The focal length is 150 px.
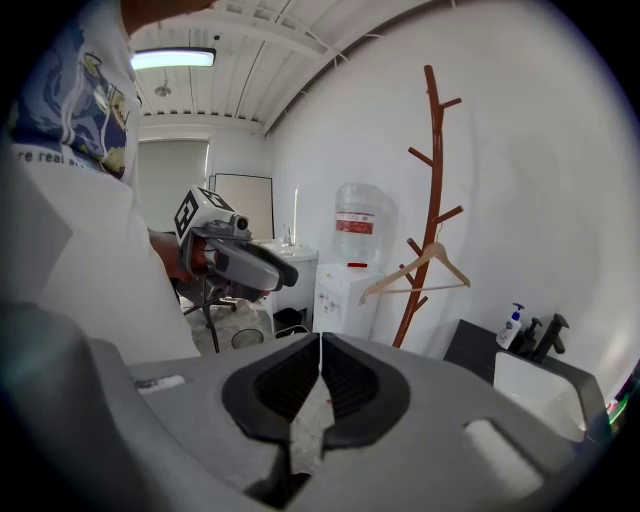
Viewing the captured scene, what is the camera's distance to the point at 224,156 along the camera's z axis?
2.175 meters

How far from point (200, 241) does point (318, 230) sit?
1238mm

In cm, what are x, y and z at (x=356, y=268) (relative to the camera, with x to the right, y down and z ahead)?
(18.7, 6.3, 79.4)

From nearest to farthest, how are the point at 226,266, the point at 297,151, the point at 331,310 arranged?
the point at 226,266, the point at 331,310, the point at 297,151

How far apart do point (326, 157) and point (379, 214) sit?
0.833 meters

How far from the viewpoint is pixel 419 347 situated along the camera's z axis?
2.221ft

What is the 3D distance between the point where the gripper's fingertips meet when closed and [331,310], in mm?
761

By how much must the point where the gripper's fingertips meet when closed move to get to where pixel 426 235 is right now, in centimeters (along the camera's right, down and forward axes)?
(32.6, -11.8, 29.6)

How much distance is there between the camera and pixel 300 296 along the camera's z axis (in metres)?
1.440

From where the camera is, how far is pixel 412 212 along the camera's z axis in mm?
681

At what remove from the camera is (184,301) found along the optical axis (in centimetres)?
149.1

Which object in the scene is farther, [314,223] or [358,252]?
[314,223]

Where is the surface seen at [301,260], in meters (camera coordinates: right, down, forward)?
(-0.179, 0.033, 1.331)

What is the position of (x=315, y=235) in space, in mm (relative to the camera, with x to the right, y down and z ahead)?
(-58, -202, 1415)

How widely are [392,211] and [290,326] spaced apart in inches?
44.71

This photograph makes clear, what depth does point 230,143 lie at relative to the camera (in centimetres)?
216.8

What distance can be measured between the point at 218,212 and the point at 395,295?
0.887 meters

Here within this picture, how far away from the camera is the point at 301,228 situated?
162.4 cm

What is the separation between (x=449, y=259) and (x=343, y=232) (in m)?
0.523

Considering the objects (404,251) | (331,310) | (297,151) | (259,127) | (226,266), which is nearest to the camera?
(226,266)

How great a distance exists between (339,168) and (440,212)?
0.802 meters

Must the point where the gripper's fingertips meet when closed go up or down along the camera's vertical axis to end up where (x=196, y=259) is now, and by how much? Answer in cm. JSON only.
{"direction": "up", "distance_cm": 5.0}

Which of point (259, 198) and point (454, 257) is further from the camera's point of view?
point (259, 198)

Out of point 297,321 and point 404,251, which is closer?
point 404,251

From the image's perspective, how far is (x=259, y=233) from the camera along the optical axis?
7.952 ft

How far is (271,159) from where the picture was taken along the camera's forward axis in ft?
7.801

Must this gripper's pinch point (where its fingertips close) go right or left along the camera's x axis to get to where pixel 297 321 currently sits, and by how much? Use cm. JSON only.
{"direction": "left", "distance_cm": 20.1}
